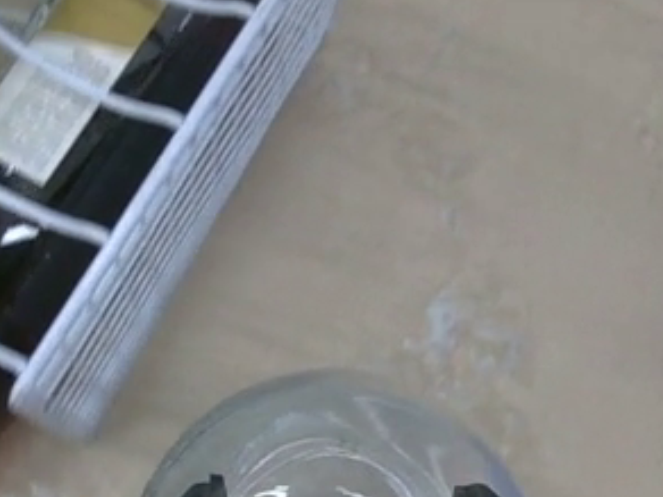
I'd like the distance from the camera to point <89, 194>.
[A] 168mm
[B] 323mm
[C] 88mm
B
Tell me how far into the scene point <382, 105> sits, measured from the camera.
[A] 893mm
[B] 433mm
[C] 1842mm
B
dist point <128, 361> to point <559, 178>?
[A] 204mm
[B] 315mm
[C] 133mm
A
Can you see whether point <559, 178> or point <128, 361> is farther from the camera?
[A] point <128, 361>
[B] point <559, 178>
B
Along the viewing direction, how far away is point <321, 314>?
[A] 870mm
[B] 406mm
B
